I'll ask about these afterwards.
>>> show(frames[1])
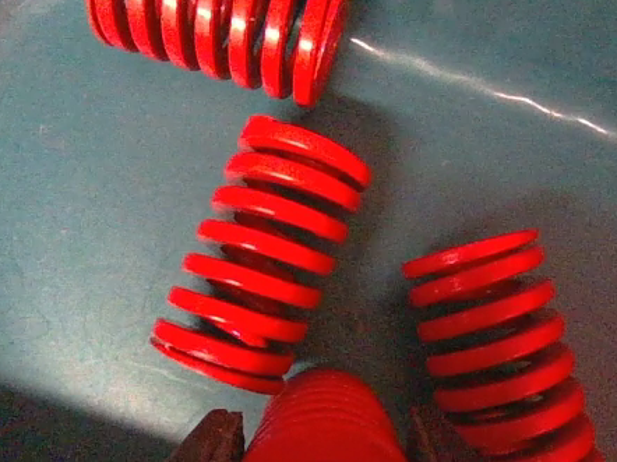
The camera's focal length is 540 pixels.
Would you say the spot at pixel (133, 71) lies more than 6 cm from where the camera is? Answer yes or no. yes
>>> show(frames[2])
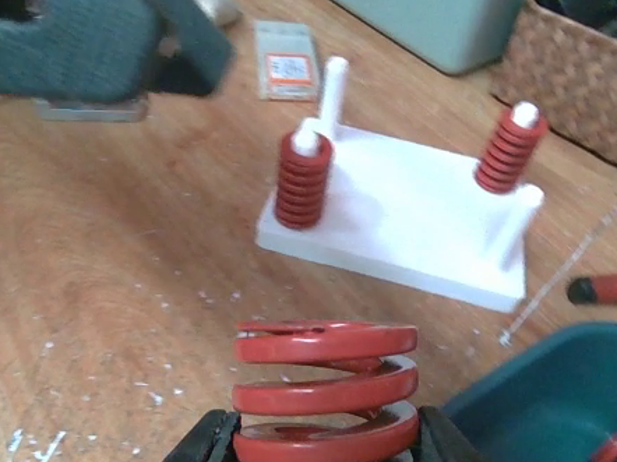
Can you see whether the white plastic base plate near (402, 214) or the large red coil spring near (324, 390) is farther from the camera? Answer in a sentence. Depth comparison of the white plastic base plate near (402, 214) and the large red coil spring near (324, 390): the farther is the white plastic base plate.
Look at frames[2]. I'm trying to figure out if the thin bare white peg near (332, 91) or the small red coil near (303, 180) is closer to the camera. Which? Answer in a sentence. In the comparison between the thin bare white peg near (332, 91) and the small red coil near (303, 180), the closer to the camera is the small red coil.
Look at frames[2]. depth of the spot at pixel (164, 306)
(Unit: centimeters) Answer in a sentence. Along the camera's viewing axis, the spot at pixel (164, 306) is 29.1 cm out.
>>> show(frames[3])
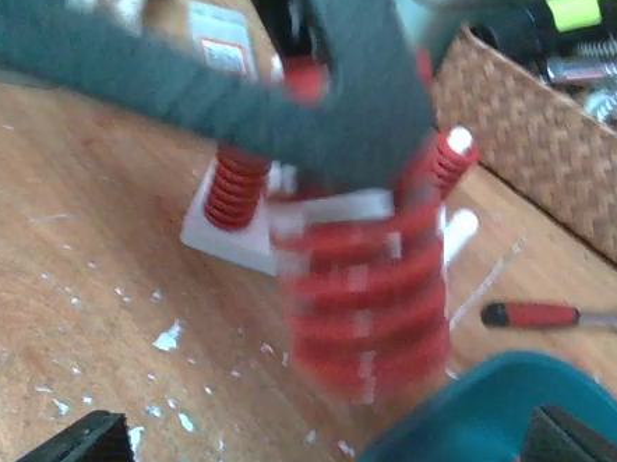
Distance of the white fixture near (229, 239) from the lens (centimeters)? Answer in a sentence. Relative to the camera, the white fixture near (229, 239) sits at a depth of 30.1 cm.
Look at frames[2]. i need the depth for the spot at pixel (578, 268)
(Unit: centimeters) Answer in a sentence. Judging by eye, the spot at pixel (578, 268) is 34.5 cm from the camera.
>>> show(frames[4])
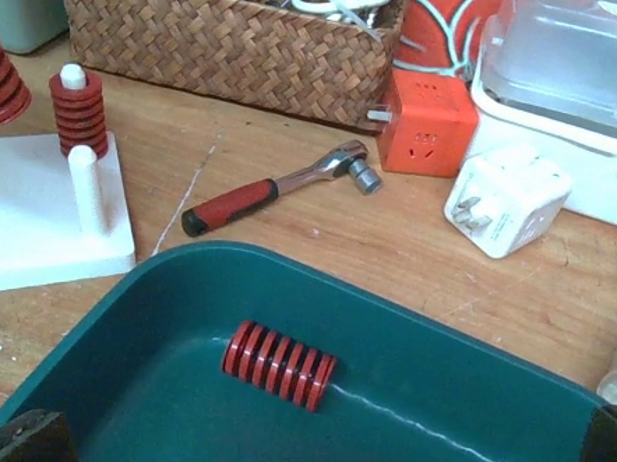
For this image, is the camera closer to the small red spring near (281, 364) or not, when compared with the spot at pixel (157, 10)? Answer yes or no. yes
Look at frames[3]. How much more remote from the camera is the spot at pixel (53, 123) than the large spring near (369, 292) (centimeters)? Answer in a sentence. Relative to the large spring near (369, 292), the spot at pixel (53, 123) is further back by 26.1 cm.
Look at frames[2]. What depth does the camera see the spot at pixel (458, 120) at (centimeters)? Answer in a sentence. In camera coordinates, the spot at pixel (458, 120) has a depth of 44.4 cm.
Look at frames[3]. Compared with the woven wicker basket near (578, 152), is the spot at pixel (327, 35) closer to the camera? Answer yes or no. yes
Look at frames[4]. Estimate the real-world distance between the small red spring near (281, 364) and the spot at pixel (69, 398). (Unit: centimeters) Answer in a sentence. The segment joining the small red spring near (281, 364) and the spot at pixel (69, 398) has a length of 9.3 cm.
